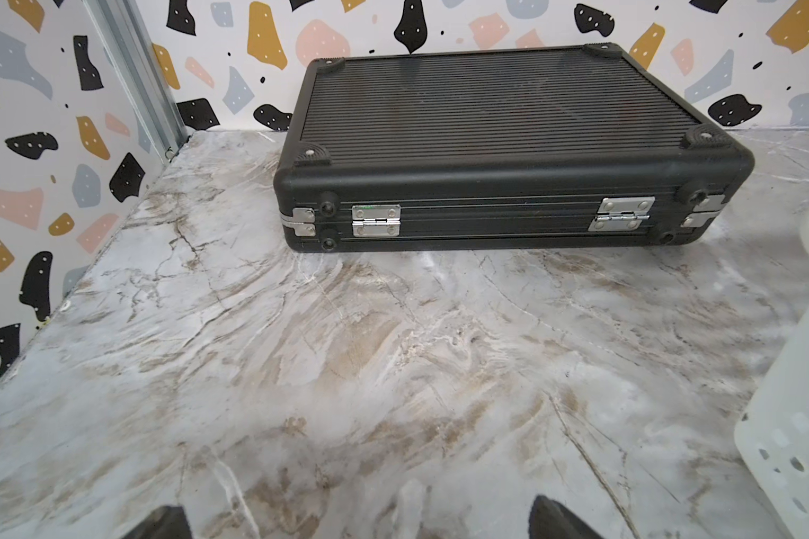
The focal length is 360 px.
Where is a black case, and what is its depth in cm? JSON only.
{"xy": [489, 125], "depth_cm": 25.1}
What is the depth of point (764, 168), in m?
0.300
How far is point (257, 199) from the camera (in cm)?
31.9
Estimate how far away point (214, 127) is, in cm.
43.2
